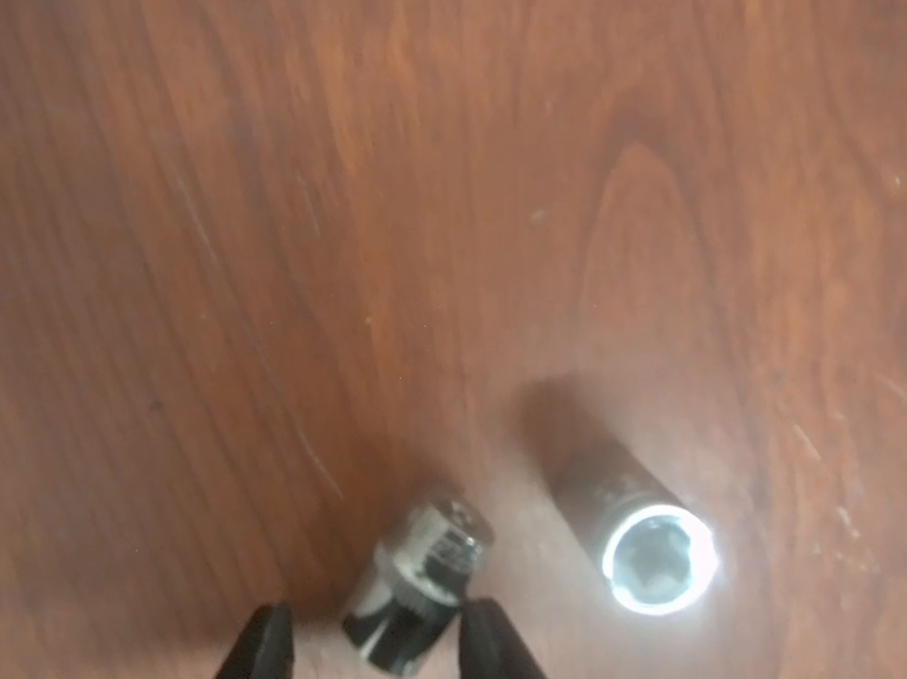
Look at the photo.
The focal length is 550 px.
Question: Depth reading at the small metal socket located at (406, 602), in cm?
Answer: about 9.0 cm

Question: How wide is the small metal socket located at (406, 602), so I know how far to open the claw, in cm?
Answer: about 1.6 cm

